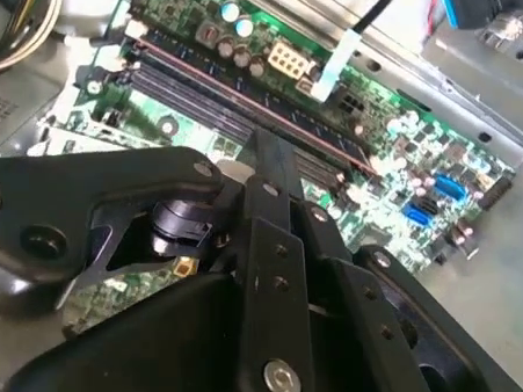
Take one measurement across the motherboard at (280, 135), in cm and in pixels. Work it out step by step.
Real size ≈ 23.2 cm
Endpoints: (113, 51), (474, 232)
Apparent size = √((474 - 113)² + (232 - 51)²) = 404 px
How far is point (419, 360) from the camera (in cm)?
9.8
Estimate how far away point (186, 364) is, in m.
0.067
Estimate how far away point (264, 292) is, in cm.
7.8
